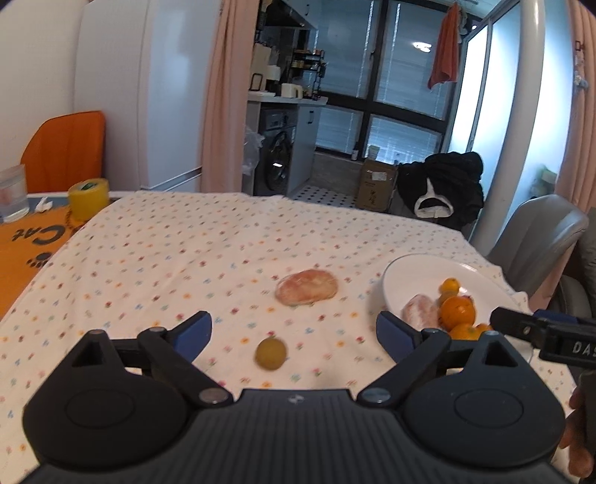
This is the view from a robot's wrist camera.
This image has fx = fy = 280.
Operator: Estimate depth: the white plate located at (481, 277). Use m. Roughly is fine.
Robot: From the lens, the white plate located at (481, 277) is about 0.32 m away.
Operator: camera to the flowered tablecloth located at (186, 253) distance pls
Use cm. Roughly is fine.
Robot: The flowered tablecloth located at (186, 253) appears at a camera distance of 33 cm.
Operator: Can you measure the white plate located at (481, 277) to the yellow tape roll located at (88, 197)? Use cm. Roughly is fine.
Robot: The direct distance between the white plate located at (481, 277) and the yellow tape roll located at (88, 197) works out to 61 cm.
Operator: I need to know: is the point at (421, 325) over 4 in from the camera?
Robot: Yep.
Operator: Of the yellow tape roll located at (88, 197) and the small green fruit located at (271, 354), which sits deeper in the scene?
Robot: Looking at the yellow tape roll located at (88, 197) and the small green fruit located at (271, 354), the one further back is the yellow tape roll.
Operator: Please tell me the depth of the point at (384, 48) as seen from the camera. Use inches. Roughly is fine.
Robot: From the lens, the point at (384, 48) is about 82 in away.
